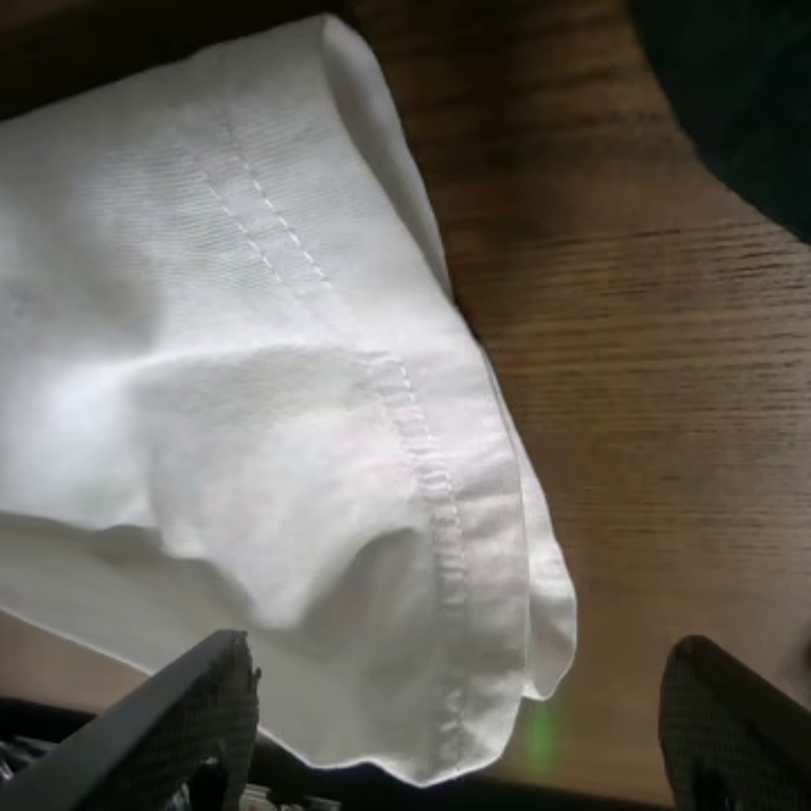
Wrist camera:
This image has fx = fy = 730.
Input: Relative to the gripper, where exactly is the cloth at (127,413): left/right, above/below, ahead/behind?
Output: 2.6 inches to the left, 0.4 inches up, 2.3 inches forward.
